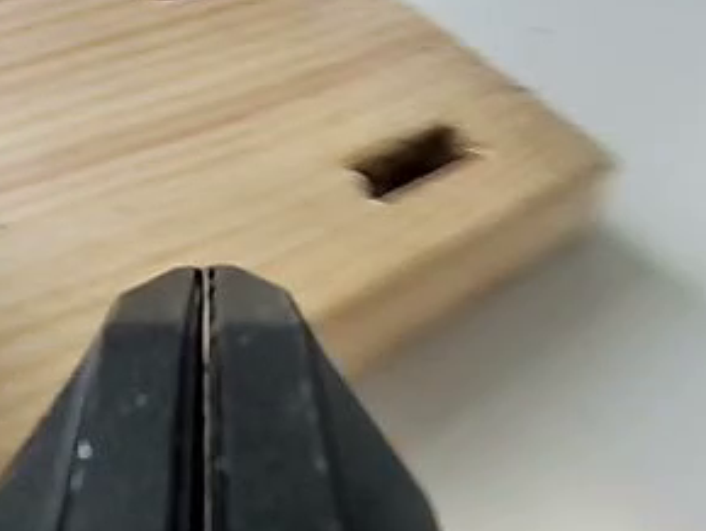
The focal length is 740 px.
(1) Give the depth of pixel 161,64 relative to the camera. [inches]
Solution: roughly 6.6 inches
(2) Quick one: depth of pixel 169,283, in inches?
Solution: roughly 3.5 inches
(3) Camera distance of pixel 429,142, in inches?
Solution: roughly 7.2 inches
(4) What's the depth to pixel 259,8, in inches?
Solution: roughly 7.6 inches
